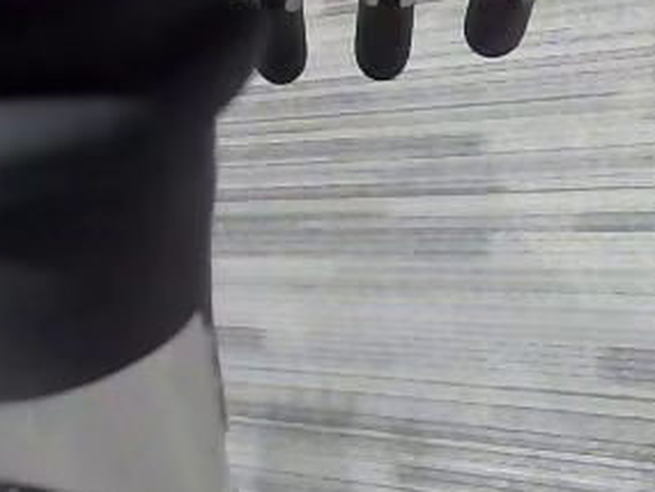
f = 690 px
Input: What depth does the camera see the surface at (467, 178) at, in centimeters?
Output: 70 centimetres
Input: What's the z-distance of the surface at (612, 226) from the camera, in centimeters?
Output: 64 centimetres
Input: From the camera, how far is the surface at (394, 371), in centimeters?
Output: 69 centimetres
